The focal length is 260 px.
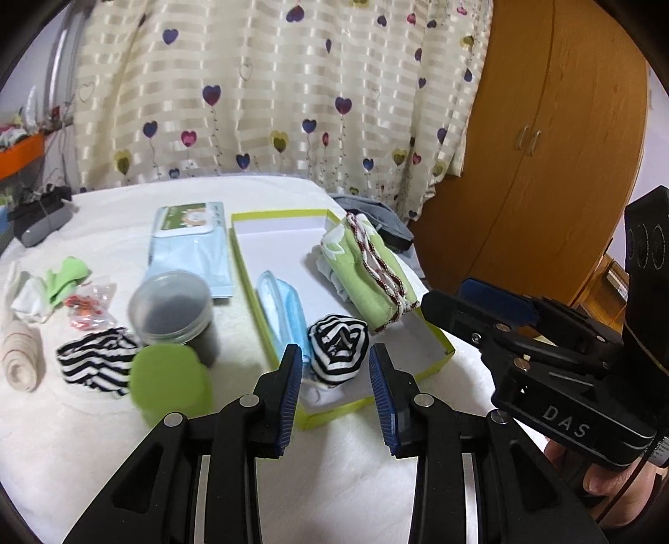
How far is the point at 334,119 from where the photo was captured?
73.8 centimetres

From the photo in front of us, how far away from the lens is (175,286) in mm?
172

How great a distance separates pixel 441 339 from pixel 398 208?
97.3 centimetres

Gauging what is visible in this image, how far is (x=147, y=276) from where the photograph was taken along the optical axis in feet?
0.611

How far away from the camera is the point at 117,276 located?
0.230 meters

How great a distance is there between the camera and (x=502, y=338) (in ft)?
0.282

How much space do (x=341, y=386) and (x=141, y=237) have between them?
0.337 m

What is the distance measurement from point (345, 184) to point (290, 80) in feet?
1.488

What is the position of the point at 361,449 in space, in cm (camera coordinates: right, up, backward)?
(2.1, -12.3, -16.4)

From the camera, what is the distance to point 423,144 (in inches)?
32.66

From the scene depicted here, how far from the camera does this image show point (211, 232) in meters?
0.224

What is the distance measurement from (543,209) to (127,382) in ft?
3.294

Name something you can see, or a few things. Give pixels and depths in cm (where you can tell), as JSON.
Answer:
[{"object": "grey-lidded jar", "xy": [172, 306], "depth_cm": 16.0}, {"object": "wipes pack", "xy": [192, 247], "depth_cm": 20.9}, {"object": "rolled black-and-white striped sock", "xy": [339, 354], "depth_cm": 19.9}, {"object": "green lid", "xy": [169, 383], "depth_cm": 11.7}, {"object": "folded green towel", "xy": [368, 272], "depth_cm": 23.3}, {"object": "beige roll", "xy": [19, 352]}]

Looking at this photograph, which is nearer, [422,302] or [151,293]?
[422,302]

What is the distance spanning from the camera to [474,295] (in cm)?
15.4

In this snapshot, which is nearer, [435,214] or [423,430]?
[423,430]

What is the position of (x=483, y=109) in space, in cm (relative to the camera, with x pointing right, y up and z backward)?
(56.8, 66.5, -69.0)

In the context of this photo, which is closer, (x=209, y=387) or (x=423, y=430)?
(x=423, y=430)
